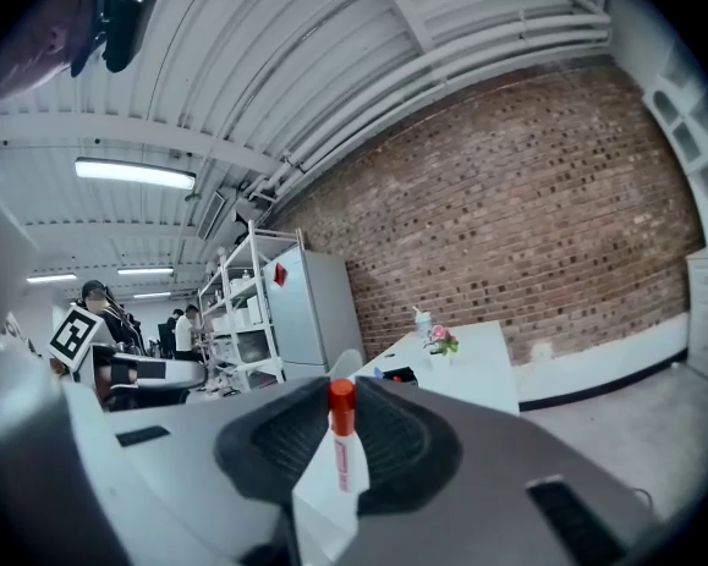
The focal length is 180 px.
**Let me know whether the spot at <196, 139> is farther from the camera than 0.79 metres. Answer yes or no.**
Yes.

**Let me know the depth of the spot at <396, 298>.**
1.51 metres.

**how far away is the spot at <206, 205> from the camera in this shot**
2.20 metres.

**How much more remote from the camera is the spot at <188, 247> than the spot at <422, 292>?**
1.65 metres.

